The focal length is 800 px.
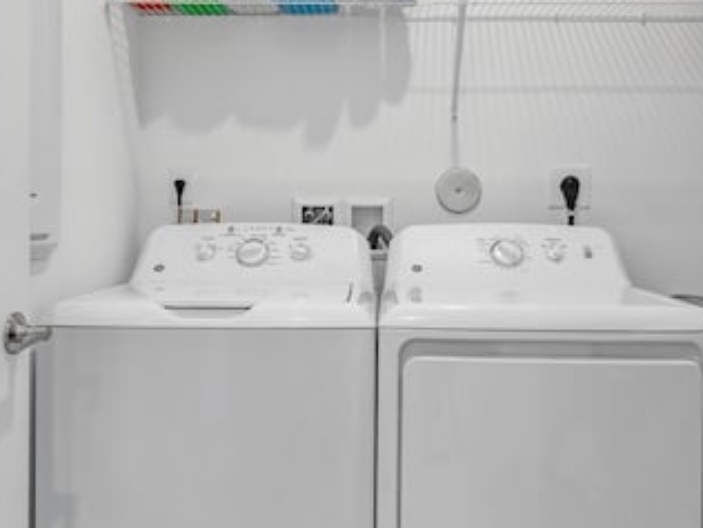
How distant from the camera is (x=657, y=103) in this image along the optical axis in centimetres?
211

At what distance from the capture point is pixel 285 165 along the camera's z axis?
7.12 feet

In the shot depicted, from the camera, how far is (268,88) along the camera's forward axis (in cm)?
217

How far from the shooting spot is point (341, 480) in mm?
1511

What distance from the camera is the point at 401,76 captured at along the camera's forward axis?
7.04 ft

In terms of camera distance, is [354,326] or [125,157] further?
[125,157]

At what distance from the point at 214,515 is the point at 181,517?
6cm

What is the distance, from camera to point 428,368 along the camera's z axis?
58.8 inches

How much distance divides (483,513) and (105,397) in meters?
0.73

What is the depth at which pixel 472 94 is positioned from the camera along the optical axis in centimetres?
214

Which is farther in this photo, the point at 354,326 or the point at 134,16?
the point at 134,16

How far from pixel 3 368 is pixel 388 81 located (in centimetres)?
134

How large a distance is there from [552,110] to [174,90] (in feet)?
3.38

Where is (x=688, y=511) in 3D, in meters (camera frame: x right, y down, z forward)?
(0.62, 0.45, 1.47)

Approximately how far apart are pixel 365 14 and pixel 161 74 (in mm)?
582

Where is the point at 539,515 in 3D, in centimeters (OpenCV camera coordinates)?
(35, 46, 148)

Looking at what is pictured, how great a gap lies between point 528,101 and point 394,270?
64 centimetres

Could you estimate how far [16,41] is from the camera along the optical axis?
3.69 feet

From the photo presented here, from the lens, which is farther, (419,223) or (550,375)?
(419,223)

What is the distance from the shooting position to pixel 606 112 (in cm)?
212

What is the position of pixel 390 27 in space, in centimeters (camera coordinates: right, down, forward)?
(11, -64, 213)
